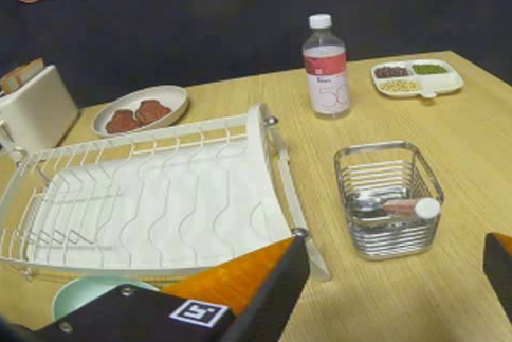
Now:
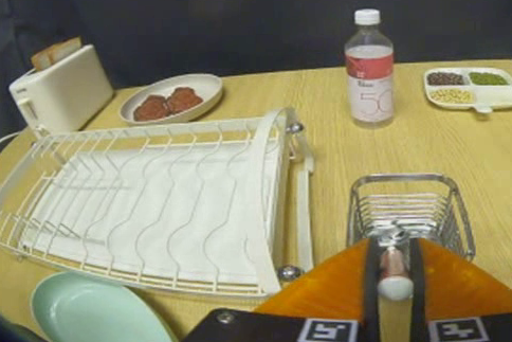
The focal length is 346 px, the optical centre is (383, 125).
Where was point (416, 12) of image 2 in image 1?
[359, 13]
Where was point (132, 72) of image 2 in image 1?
[91, 92]
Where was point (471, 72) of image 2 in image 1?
[413, 64]
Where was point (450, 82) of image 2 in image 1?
[396, 74]
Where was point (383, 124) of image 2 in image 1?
[342, 115]
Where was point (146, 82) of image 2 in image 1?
[108, 99]
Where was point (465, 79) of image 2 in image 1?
[409, 71]
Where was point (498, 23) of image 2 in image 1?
[434, 18]
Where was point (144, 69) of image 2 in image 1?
[100, 89]
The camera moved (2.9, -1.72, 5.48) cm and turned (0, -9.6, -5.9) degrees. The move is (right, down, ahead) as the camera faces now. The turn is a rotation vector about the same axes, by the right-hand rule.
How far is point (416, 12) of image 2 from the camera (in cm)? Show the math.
Same point in image 1: (359, 13)
Lens distortion: too large to triangulate
Depth ≈ 69.4 cm
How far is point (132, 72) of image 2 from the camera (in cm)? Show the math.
Same point in image 1: (91, 92)
Lens distortion: too large to triangulate
Depth ≈ 69.6 cm
